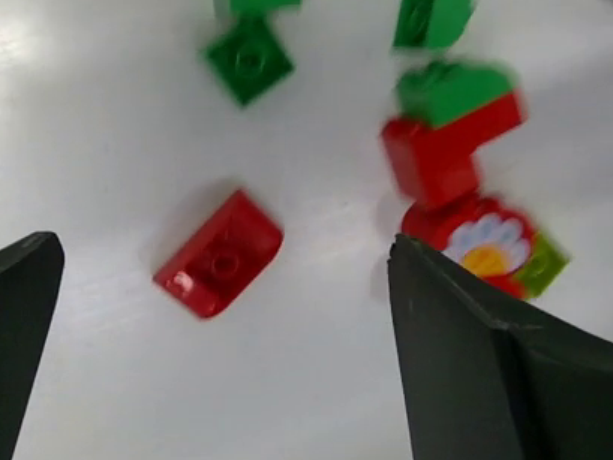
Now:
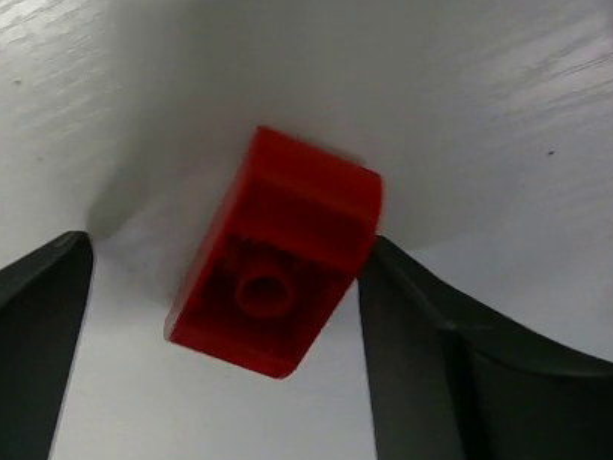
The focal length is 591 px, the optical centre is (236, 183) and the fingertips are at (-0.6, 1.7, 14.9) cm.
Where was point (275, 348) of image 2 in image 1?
[219, 294]
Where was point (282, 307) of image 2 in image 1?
[230, 274]
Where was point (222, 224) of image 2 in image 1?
[213, 232]
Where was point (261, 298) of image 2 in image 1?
[221, 269]
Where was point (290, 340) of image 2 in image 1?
[228, 292]
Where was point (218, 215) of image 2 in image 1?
[206, 226]
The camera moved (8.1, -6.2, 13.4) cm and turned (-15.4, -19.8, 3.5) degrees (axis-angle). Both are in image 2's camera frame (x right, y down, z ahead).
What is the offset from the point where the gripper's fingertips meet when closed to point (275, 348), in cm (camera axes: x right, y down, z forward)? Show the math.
Match in image 1: (219, 294)
Lens distortion: small
Without the rotation = (219, 294) rotated by (15.4, 19.8, -3.5) degrees = (432, 128)
Disparity in y = 128 − 348 = -220 px
Pixels from centre = 128 − 183 = -55 px
Depth = (focal length × move down − pixels from centre × move ahead) ÷ disparity = (591 × (-6.2) − (-55) × 13.4) ÷ (-220) = (-3664.2 − (-737)) ÷ (-220) = -2927.2 ÷ (-220) = 13.3 cm
Right of the camera = (x − centre x) × depth ÷ focal length = (275 − 236) × 13.3 ÷ 591 = 0.9 cm
Down from the camera = (y − centre y) × depth ÷ focal length = (348 − 183) × 13.3 ÷ 591 = 3.7 cm
Offset = (right, down, depth) − fingertips = (0.9, 3.7, 13.3) − (-0.6, 1.7, 14.9) = (1.5, 2.0, -1.6) cm
Would closing now pinch that exact spot? maybe
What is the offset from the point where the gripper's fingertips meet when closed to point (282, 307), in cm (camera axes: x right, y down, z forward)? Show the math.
Match in image 1: (230, 274)
Lens distortion: small
Without the rotation = (230, 274) rotated by (15.4, 19.8, -3.5) degrees = (444, 107)
Disparity in y = 107 − 307 = -200 px
Pixels from centre = 107 − 183 = -76 px
Depth = (focal length × move down − pixels from centre × move ahead) ÷ disparity = (591 × (-6.2) − (-76) × 13.4) ÷ (-200) = (-3664.2 − (-1018.4)) ÷ (-200) = -2645.8 ÷ (-200) = 13.2 cm
Right of the camera = (x − centre x) × depth ÷ focal length = (282 − 236) × 13.2 ÷ 591 = 1.0 cm
Down from the camera = (y − centre y) × depth ÷ focal length = (307 − 183) × 13.2 ÷ 591 = 2.8 cm
Offset = (right, down, depth) − fingertips = (1.0, 2.8, 13.2) − (-0.6, 1.7, 14.9) = (1.6, 1.1, -1.7) cm
Would closing now pinch that exact spot? yes
